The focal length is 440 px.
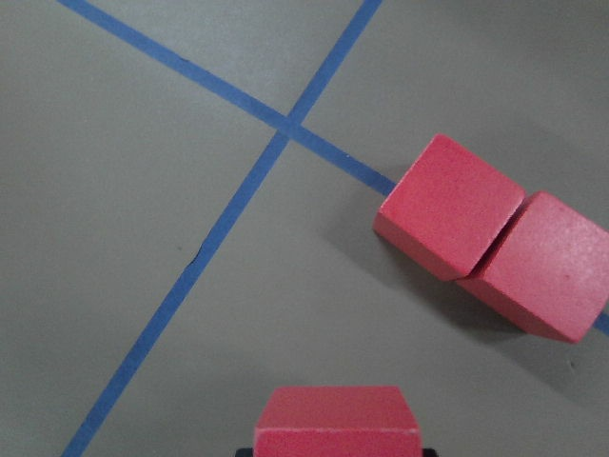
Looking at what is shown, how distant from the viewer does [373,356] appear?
0.810 feet

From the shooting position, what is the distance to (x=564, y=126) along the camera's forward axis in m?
0.254

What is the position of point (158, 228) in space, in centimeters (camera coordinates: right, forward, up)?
(-8.9, 26.9, 0.1)

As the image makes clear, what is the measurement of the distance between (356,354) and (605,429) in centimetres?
13.5

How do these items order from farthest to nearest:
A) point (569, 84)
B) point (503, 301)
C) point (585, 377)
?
point (569, 84) → point (585, 377) → point (503, 301)

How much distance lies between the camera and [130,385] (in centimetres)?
25.8

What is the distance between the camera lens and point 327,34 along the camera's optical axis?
0.276 metres

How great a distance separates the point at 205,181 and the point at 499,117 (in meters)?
0.179

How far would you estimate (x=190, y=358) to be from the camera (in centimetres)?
25.7

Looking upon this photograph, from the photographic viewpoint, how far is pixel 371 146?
26.4 centimetres

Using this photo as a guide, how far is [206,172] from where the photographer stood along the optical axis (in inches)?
10.68

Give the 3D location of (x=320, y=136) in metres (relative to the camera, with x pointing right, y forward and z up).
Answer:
(0.009, 0.268, 0.057)

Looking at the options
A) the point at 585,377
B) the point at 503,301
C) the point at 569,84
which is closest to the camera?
the point at 503,301

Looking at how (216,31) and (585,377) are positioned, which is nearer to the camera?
(585,377)

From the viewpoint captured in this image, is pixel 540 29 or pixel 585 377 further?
pixel 540 29

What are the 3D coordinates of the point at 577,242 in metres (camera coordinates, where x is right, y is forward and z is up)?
(0.122, 0.198, -0.005)

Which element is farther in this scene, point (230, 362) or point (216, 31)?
point (216, 31)

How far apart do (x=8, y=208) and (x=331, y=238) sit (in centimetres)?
20.7

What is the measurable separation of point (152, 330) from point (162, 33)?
18.9cm

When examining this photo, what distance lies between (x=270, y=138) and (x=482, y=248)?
0.457 ft

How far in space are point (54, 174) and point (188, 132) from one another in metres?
0.091

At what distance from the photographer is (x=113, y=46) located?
0.289 metres

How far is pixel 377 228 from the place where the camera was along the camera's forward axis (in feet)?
0.799
